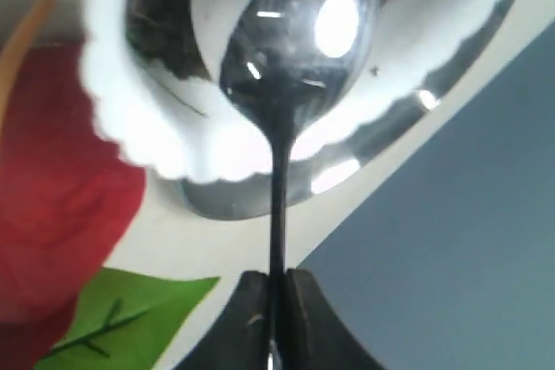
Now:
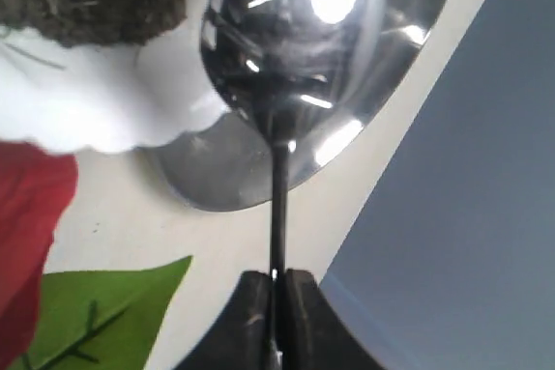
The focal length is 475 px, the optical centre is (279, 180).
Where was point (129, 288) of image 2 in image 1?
[154, 294]
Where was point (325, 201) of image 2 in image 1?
[301, 225]
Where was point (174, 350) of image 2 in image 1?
hidden
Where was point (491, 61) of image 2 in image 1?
[477, 129]
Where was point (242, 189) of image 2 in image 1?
[236, 203]
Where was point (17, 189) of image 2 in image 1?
[88, 186]
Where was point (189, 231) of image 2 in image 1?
[177, 229]
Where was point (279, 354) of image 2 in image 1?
moved
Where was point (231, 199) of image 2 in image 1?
[226, 209]
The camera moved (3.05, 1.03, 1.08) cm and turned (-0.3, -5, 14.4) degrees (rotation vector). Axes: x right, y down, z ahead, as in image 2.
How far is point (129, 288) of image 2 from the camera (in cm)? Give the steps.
In image 1: (154, 294)
Lens distortion: small
Without the rotation = (154, 294) rotated by (0.3, 5, -14.4) degrees = (228, 311)
Parallax in x = 228 - 129 = 99 px
Pixels from centre = 228 - 279 = -51 px
Depth = (focal length * move right - pixels from centre * move ahead) / parallax = (475 * 3.05 - (-51) * 1.08) / 99 = (1448.75 - (-55.08)) / 99 = 1503.83 / 99 = 15.2 cm
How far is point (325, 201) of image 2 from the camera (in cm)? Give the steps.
In image 1: (301, 225)
Lens distortion: small
Without the rotation = (301, 225) rotated by (0.3, 5, -14.4) degrees = (353, 211)
Parallax in x = 353 - 325 = 28 px
Pixels from centre = 353 - 279 = 74 px
Depth = (focal length * move right - pixels from centre * move ahead) / parallax = (475 * 3.05 - 74 * 1.08) / 28 = (1448.75 - 79.92) / 28 = 1368.83 / 28 = 48.9 cm
